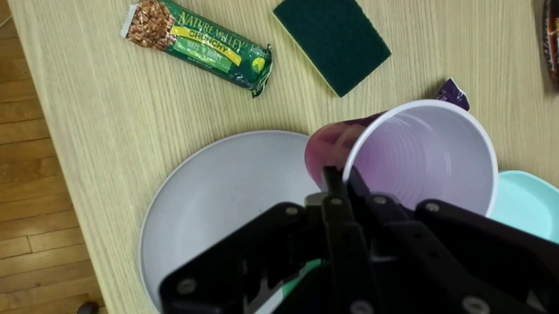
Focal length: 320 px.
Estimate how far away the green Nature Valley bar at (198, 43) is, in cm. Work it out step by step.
Actual size: about 4.1 cm
Opposite edges: (190, 63), (209, 21)
Size in the image = sqrt((209 - 190)^2 + (63 - 21)^2) = 46 px
Distance from the camera = focal length * actual size / size in the image = 320 * 4.1 / 46 = 28.5 cm
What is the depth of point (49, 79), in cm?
29.9
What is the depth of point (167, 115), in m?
0.321
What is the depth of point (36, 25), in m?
0.290
